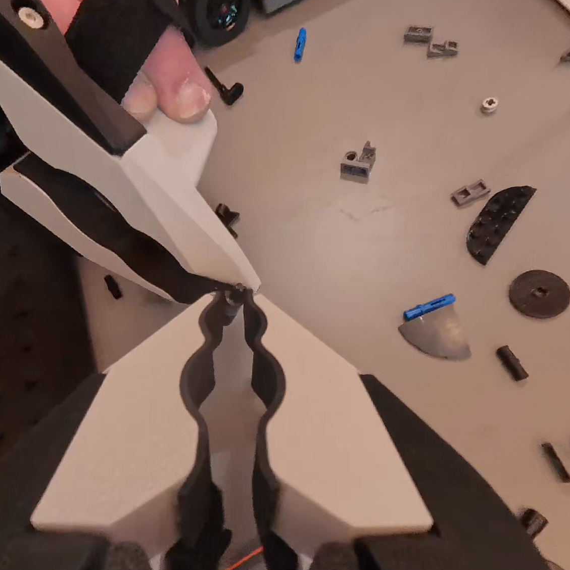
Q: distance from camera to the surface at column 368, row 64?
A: 28.7 cm
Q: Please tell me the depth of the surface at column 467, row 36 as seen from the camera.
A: 28.5 cm
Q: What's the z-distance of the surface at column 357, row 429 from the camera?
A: 8.0 cm
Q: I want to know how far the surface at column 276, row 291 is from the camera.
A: 22.4 cm
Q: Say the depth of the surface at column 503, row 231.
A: 22.0 cm
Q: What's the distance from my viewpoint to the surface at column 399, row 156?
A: 25.3 cm
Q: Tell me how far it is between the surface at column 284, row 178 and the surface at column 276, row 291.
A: 7.4 cm
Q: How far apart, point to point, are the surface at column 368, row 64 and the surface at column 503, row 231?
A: 14.2 cm
